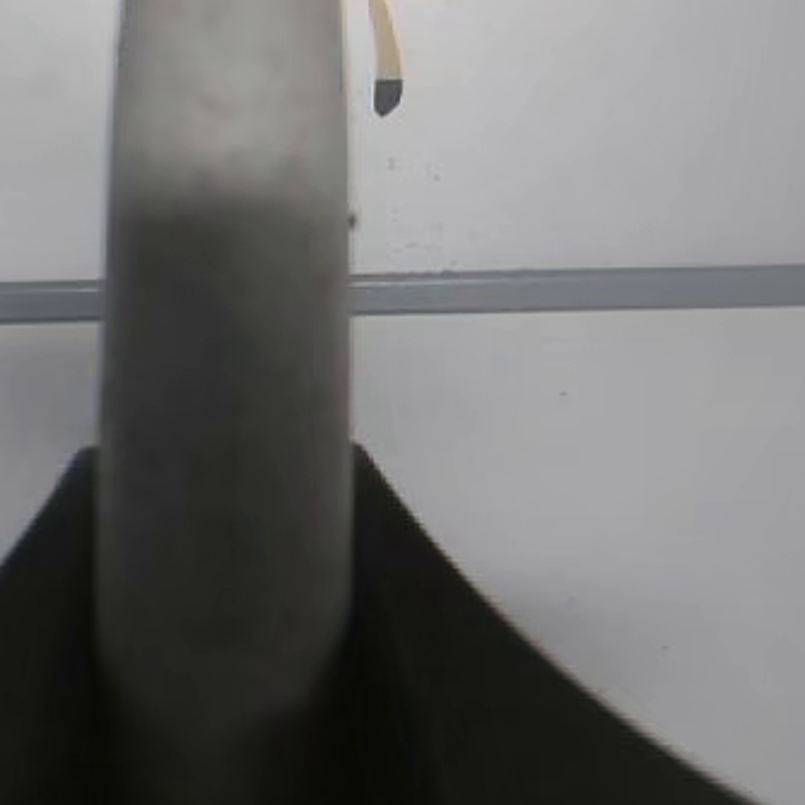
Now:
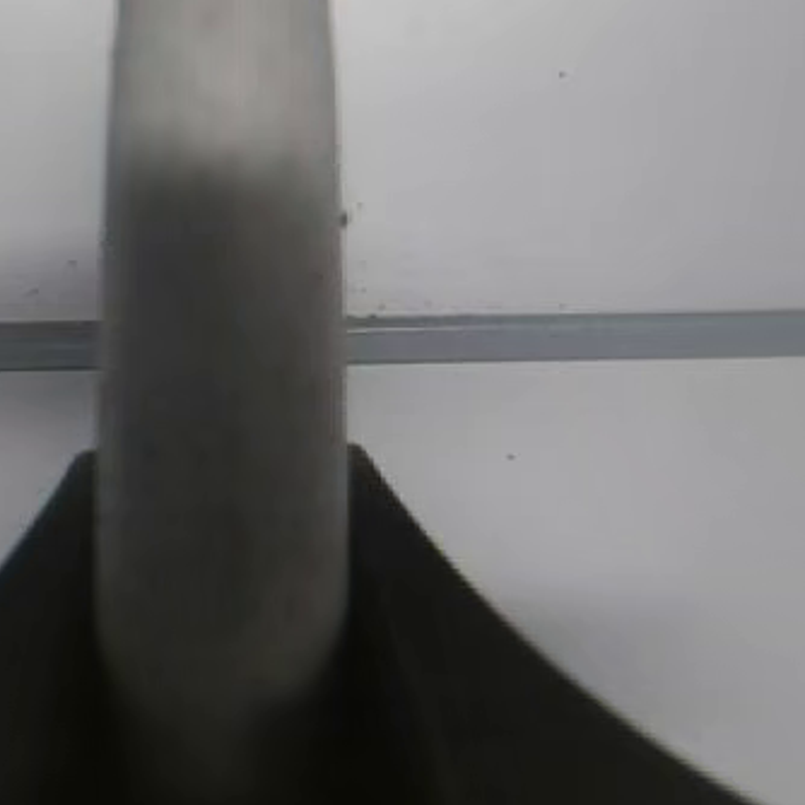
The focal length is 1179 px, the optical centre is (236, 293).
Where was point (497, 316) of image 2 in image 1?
[552, 268]
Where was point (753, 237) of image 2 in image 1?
[768, 199]
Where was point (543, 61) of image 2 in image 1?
[589, 53]
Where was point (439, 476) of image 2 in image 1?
[504, 406]
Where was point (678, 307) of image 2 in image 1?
[705, 259]
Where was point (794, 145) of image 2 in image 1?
[801, 121]
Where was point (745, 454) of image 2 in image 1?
[765, 385]
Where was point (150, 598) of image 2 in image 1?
moved
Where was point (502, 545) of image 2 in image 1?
[557, 465]
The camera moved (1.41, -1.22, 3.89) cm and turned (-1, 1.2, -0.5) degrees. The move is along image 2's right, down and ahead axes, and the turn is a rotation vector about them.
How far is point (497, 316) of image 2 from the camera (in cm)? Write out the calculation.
Same point in image 1: (552, 268)
Lens distortion: small
With the camera's turn undone = (552, 268) rotated by (1, -1.2, 0.5) degrees = (526, 250)
Disparity in y = 250 − 316 = -66 px
Pixels from centre = 250 − 293 = -43 px
Depth = (focal length × move down − pixels from centre × move ahead) ÷ disparity = (1179 × (-1.22) − (-43) × 3.89) ÷ (-66) = (-1438.38 − (-167.27)) ÷ (-66) = -1271.11 ÷ (-66) = 19.3 cm
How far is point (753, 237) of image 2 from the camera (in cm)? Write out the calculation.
Same point in image 1: (768, 199)
Lens distortion: small
With the camera's turn undone = (768, 199) rotated by (1, -1.2, 0.5) degrees = (740, 184)
Disparity in y = 184 − 237 = -53 px
Pixels from centre = 184 − 293 = -109 px
Depth = (focal length × move down − pixels from centre × move ahead) ÷ disparity = (1179 × (-1.22) − (-109) × 3.89) ÷ (-53) = (-1438.38 − (-424.01)) ÷ (-53) = -1014.37 ÷ (-53) = 19.1 cm
